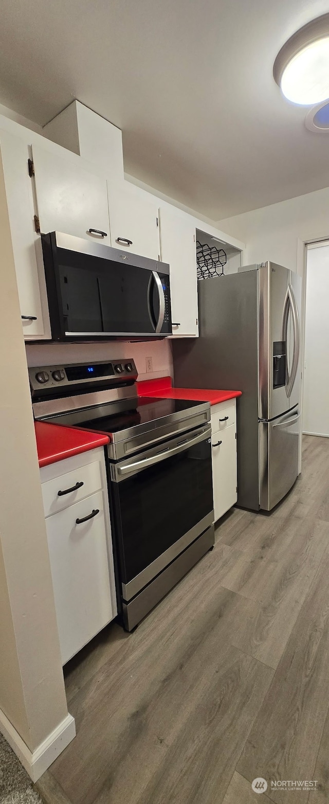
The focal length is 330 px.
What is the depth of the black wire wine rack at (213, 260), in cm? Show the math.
Edges: (198, 241), (198, 280)
True size ≈ 36.8 cm
Size in the image = 280 - 241 = 39 px
Distance = focal length * true size / size in the image = 330 * 36.8 / 39 = 311.4 cm
